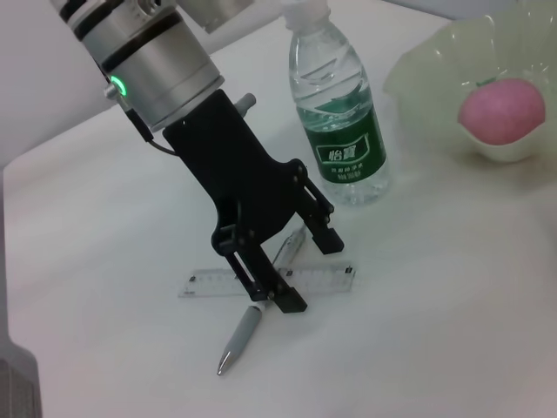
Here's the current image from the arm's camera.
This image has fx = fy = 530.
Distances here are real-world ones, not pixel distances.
Input: Any idea how far point (246, 398) is from point (95, 179)?
Output: 40.3 cm
Input: Point (541, 179) — depth?
Output: 40.8 cm
Input: How far does point (439, 51) lie from the point of view of this shot?
Output: 52.1 cm
Input: what is distance of point (95, 179) to the camera
Output: 65.3 cm
Input: Is point (246, 398) nearer the camera than point (481, 113) is? Yes or no?
Output: yes
Input: Give me the depth of point (461, 176).
Output: 44.1 cm
Input: Say the depth of point (392, 124).
Output: 53.2 cm
Input: Length of the straight line joining point (461, 176) and point (541, 179)?
Output: 6.0 cm
